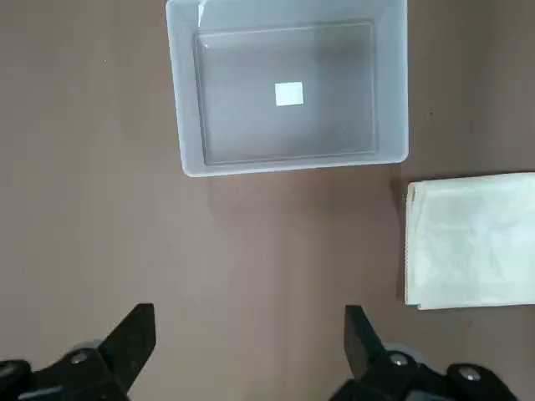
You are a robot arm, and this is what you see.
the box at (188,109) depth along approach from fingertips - 13.8 in
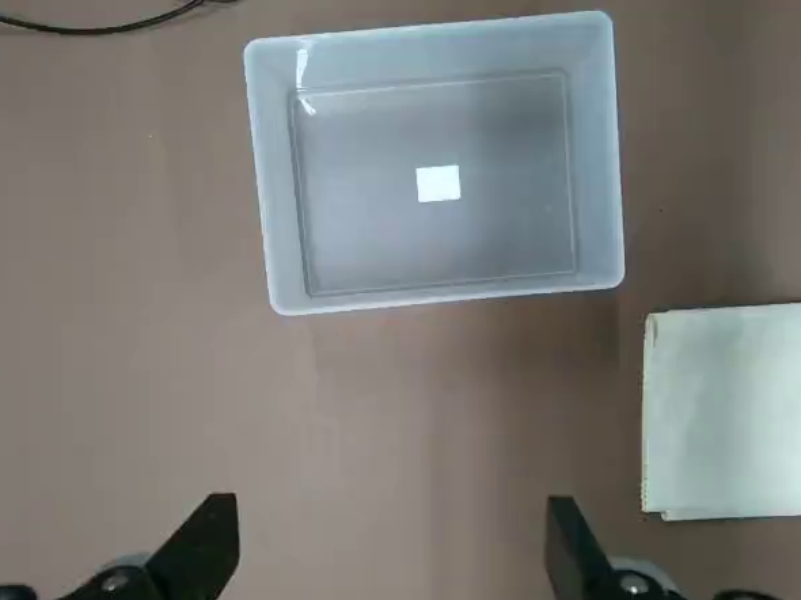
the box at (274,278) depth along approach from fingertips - 13.2 in
